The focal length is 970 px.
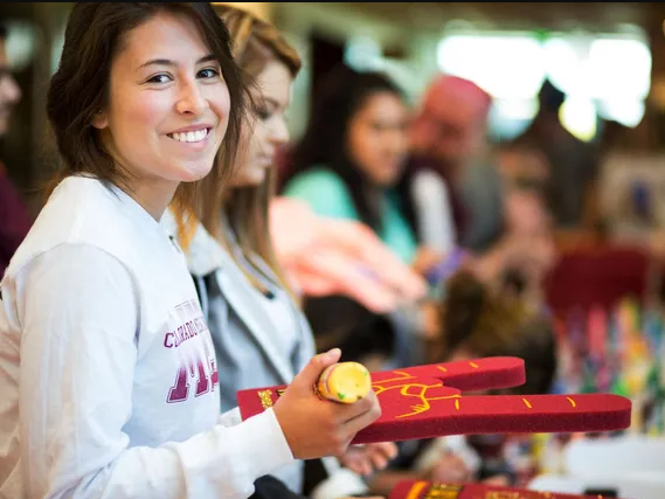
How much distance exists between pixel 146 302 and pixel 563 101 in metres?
5.38

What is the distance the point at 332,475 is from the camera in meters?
1.76

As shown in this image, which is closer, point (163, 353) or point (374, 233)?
point (163, 353)

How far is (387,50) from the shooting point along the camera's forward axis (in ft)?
29.3

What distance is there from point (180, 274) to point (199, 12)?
31 centimetres

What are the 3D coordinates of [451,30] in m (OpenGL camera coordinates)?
(1.17, 2.15, -9.57)

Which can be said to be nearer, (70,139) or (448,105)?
(70,139)

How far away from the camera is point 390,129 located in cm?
320

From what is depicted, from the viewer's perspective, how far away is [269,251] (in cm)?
182

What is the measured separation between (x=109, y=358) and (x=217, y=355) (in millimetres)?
591

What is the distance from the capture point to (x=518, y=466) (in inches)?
87.2

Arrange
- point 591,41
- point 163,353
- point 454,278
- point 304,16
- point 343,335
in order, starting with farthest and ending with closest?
point 591,41, point 304,16, point 454,278, point 343,335, point 163,353

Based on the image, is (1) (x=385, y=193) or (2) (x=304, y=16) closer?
(1) (x=385, y=193)

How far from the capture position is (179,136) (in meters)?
1.11

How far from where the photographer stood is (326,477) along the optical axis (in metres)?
1.76

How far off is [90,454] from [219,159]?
476 mm

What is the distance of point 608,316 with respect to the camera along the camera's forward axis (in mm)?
4722

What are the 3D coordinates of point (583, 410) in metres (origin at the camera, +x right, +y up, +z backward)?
(0.28, -0.18, -1.07)

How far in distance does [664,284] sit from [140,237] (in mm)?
4598

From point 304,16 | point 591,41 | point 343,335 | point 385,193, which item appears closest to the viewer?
point 343,335

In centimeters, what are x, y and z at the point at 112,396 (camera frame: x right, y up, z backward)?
(-22, -15, -98)

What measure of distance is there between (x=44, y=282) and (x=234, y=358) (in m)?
0.60

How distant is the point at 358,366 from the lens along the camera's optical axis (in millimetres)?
966
